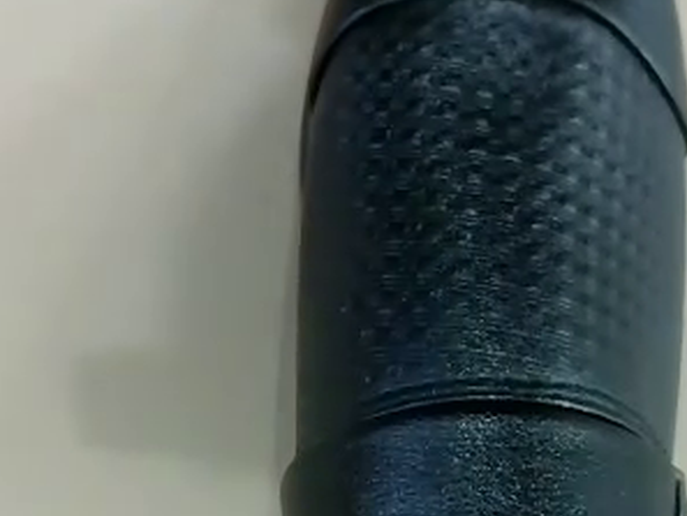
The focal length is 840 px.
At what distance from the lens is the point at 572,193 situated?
0.134 m

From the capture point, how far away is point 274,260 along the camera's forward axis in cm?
20.2

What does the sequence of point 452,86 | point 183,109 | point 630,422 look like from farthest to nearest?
point 183,109 → point 452,86 → point 630,422

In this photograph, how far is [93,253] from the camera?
7.72 inches

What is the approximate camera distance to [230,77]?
186 mm

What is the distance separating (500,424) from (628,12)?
85 mm

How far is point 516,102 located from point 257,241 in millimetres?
83

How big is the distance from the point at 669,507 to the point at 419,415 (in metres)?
0.040

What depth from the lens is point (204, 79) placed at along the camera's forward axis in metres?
0.186

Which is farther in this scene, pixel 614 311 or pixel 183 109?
pixel 183 109

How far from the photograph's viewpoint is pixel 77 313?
0.657ft

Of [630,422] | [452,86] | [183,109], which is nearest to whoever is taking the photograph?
[630,422]

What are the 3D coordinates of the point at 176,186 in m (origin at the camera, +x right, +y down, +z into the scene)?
(-0.038, -0.017, 0.193)

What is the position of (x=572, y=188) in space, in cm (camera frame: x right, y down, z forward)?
(3.7, -1.2, 13.4)

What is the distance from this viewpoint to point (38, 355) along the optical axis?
203 mm

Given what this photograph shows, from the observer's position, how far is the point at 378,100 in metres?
0.140

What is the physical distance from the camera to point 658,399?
0.418 feet

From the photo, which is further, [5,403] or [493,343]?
[5,403]

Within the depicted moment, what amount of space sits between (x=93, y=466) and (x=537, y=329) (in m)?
0.142

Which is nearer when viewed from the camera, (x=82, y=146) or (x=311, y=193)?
(x=311, y=193)

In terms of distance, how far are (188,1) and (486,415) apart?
116 millimetres

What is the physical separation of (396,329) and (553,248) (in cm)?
2.9

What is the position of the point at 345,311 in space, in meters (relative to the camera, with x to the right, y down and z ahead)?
(0.000, 0.008, 0.126)
